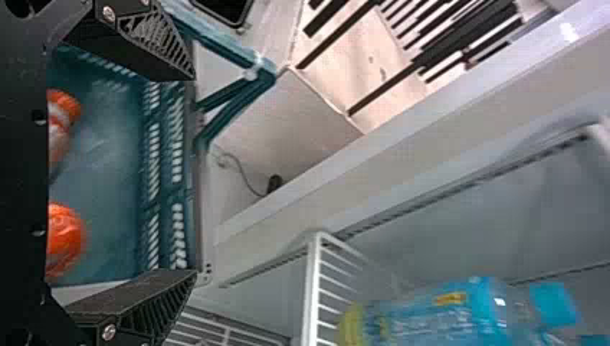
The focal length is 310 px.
Input: Check the photo: how much farther is the spot at (363,41) than the spot at (587,131), in centimeters? Round it. Spell it out.
Output: one hundred sixty-five centimetres
Input: Does the spot at (373,185) lie beyond 20 centimetres of the camera? Write 1 for yes and 0 for no.
Output: 1
Input: What's the distance to the spot at (235,196) from the camera position, in centimeters? Round it. Spell it out.
Output: one hundred thirty-six centimetres
Input: How far away does the spot at (430,78) sit from the point where this was shot, in centimeters? Round it. Spell it out.
Output: two hundred fifty-five centimetres
Input: 40 centimetres: is the spot at (492,299) farther than that from the camera? Write 1 for yes and 0 for no.
Output: 0
